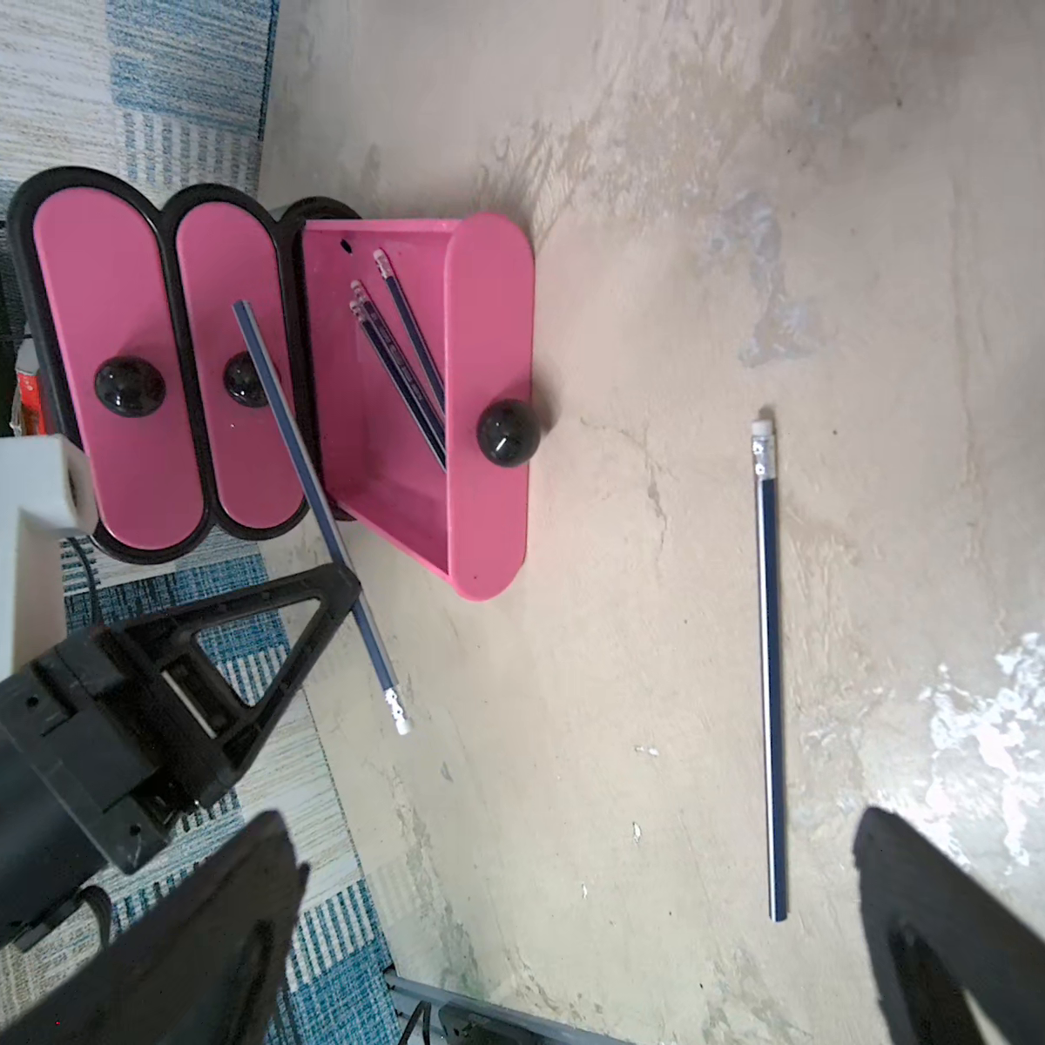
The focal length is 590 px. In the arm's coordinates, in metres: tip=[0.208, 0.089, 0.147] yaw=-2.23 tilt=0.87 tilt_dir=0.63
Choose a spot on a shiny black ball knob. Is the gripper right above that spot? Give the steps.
Shiny black ball knob: at (128, 379)
Spot straight below the gripper: (913, 617)
Gap right in the image: about -0.334 m
Gap up in the image: about 0.061 m
Image right, in the arm's axes = (cos(yaw), sin(yaw)) = (cos(-2.23), sin(-2.23)) = (-0.612, -0.790)
Image up, in the arm's axes = (-sin(yaw), cos(yaw)) = (0.790, -0.612)
Move = gap right * image right + gap up * image up = -0.334 * (-0.612, -0.790) + 0.061 * (0.790, -0.612) = (0.253, 0.227) m
New position = tip + move = (0.208, 0.089) + (0.253, 0.227) = (0.461, 0.316) m
Distance to move = sqrt(0.253^2 + 0.227^2) = 0.340 m
Lined up (within 0.02 m)? 0.340 >= 0.02, so no
